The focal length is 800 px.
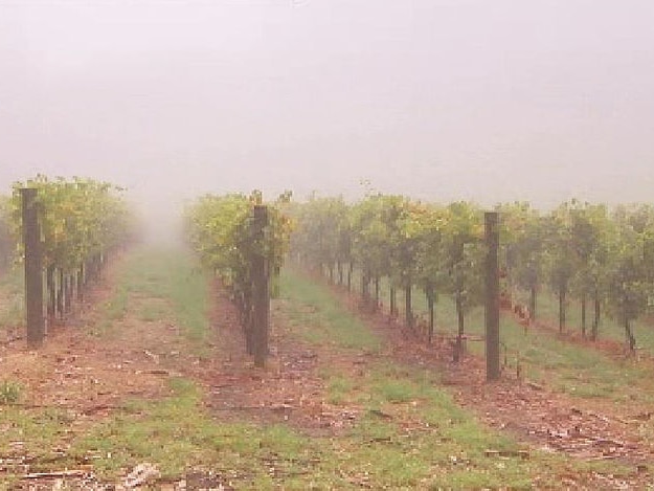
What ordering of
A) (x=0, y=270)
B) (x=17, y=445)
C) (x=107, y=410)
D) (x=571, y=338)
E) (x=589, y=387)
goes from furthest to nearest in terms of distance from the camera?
1. (x=0, y=270)
2. (x=571, y=338)
3. (x=589, y=387)
4. (x=107, y=410)
5. (x=17, y=445)

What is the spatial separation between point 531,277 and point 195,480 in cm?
2387

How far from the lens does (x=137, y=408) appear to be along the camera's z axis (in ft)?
50.2

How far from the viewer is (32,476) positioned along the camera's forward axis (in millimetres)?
10730

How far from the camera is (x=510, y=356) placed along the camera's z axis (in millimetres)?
23677

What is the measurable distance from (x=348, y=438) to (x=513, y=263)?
2149 centimetres

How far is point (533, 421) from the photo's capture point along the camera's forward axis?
15.8 metres

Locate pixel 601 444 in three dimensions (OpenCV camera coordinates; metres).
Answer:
(4.89, 3.55, 14.03)

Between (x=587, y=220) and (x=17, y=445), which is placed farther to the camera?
(x=587, y=220)

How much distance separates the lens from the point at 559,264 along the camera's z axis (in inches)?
1138

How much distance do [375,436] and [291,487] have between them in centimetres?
365

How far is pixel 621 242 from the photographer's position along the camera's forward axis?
83.6ft

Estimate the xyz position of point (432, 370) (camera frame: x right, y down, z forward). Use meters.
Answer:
(2.80, 3.30, 21.08)

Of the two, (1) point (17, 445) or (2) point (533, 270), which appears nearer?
(1) point (17, 445)

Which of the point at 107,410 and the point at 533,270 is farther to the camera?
the point at 533,270

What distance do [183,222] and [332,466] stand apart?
58230mm

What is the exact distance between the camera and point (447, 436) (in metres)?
14.2

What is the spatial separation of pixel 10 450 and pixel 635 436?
1079 cm

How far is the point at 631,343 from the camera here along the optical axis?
23973 mm

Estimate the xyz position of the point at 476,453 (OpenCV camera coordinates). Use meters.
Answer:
(2.45, 3.41, 13.00)

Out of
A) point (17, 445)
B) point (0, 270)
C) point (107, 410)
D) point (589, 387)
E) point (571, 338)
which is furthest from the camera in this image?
point (0, 270)

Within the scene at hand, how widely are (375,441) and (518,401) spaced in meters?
5.13

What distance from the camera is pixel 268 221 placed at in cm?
2070
